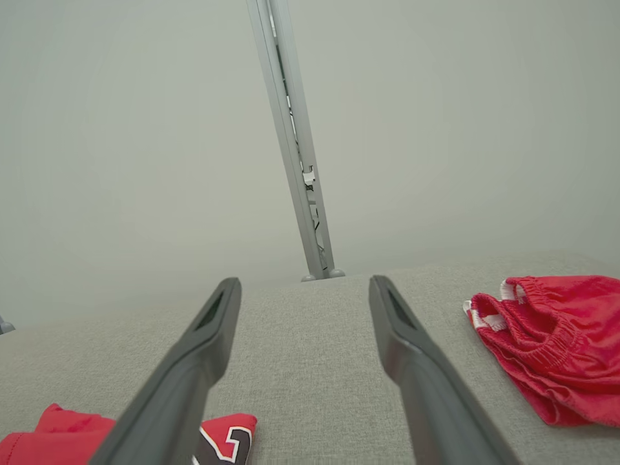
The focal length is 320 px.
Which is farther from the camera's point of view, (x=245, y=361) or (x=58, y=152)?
(x=58, y=152)

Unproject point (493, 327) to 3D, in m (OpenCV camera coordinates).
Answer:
(0.166, 0.087, 0.292)

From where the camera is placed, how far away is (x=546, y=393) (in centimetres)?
21.2

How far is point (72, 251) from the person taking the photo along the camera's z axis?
2.545ft

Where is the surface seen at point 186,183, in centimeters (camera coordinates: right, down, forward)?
(-27.5, -10.9, 70.0)

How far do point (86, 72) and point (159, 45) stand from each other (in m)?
0.167

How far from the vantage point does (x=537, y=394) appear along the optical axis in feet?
0.758

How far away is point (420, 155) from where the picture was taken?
0.649 m

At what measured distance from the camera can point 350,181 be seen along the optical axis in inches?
27.00

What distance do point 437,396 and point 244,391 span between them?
0.269 metres

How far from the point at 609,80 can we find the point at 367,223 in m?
0.506

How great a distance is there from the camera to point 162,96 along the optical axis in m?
0.636

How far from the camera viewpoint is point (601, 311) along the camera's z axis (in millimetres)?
263

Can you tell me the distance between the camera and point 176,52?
606 mm

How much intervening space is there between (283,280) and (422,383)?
2.324 ft

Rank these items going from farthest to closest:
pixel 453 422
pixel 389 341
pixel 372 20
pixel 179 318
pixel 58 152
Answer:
pixel 58 152
pixel 372 20
pixel 179 318
pixel 389 341
pixel 453 422

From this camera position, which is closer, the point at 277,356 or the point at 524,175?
the point at 277,356

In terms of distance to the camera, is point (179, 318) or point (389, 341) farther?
point (179, 318)

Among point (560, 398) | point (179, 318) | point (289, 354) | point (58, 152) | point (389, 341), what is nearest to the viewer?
point (389, 341)

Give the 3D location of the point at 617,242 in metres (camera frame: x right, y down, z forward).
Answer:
(0.642, 0.021, 0.661)

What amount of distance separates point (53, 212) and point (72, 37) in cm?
39.6

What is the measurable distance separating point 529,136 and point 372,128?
0.296 m

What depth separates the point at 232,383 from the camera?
306 millimetres
